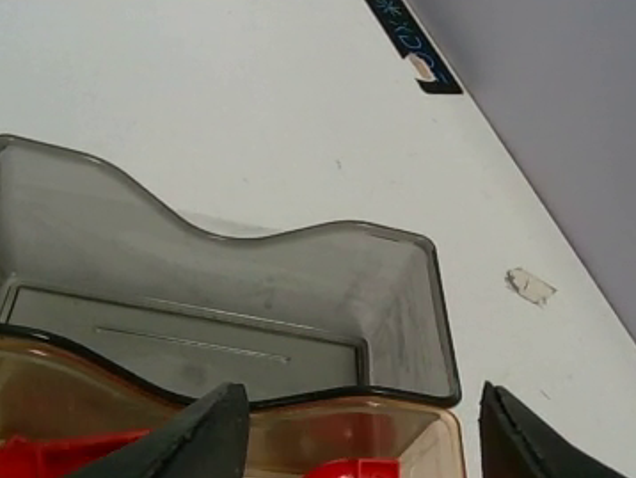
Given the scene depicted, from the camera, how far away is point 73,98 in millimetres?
358

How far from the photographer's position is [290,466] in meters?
0.25

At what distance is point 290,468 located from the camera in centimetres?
25.2

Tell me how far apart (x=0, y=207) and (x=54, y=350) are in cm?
7.7

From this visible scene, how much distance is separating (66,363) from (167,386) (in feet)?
0.25

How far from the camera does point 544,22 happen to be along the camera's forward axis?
0.42 metres

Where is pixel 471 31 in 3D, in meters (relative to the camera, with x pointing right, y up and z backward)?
(0.104, 0.138, -0.477)

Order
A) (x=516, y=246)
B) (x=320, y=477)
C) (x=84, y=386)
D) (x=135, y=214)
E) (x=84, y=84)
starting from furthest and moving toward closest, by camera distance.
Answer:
(x=516, y=246)
(x=84, y=84)
(x=135, y=214)
(x=320, y=477)
(x=84, y=386)

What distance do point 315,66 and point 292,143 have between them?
0.08 meters

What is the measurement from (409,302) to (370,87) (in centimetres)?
20.7

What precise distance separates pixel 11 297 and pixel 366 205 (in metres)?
0.18

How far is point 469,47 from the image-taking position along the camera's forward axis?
480mm

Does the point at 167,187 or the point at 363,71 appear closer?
the point at 167,187

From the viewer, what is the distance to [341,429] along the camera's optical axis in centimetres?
22.8

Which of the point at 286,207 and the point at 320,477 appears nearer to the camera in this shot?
the point at 320,477

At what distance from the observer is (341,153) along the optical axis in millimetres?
397

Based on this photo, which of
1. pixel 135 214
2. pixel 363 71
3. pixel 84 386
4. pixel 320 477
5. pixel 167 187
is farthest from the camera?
pixel 363 71

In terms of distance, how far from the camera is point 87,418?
22.1 cm

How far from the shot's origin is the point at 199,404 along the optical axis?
133 mm

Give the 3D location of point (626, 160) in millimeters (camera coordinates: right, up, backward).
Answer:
(170, 44, -375)

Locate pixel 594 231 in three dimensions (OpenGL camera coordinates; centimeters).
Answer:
(16.2, 0.5, -39.7)

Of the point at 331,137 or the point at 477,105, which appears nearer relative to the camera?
the point at 331,137

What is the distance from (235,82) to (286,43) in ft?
0.19
